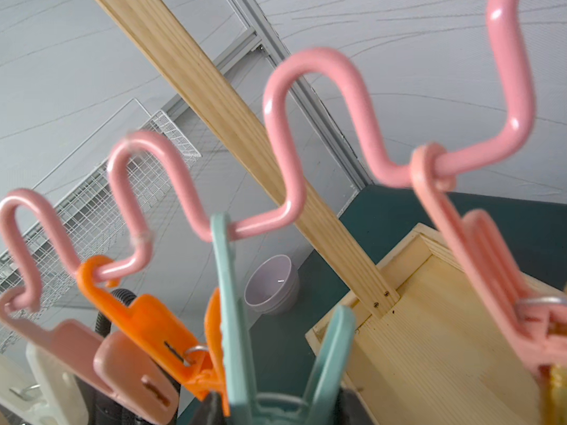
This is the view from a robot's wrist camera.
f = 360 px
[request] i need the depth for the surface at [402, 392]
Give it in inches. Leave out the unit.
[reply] 17.0
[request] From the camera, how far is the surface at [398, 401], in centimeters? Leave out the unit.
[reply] 42.7
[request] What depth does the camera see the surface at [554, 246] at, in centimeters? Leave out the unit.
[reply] 45.8
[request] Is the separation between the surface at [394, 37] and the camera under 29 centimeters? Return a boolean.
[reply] false
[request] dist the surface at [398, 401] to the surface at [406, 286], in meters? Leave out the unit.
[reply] 0.162
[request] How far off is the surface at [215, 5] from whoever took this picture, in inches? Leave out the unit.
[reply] 25.7
